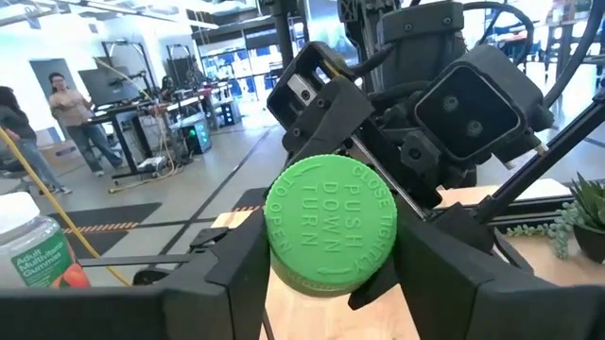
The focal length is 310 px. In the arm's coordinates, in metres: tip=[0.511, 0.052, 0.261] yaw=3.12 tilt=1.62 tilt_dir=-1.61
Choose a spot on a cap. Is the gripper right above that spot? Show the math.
Cap: at (331, 222)
Where the gripper would land: (333, 226)
Offset right in the image ≈ -0.001 m
Offset up in the image ≈ -0.006 m
Image right, in the arm's axes = (cos(yaw), sin(yaw)) = (cos(3.12), sin(3.12)) = (-1.000, 0.022)
Image up, in the arm's axes = (-sin(yaw), cos(yaw)) = (-0.022, -1.000)
Move = offset right × image right + offset up × image up = -0.001 × (-1.000, 0.022) + (-0.006) × (-0.022, -1.000) = (0.001, 0.006) m
Goal = tip + move = (0.511, 0.052) + (0.001, 0.006) = (0.512, 0.058) m
Length of the move = √(0.001² + 0.006²) = 0.006 m
Lined up (within 0.02 m)? 0.006 < 0.02, so yes
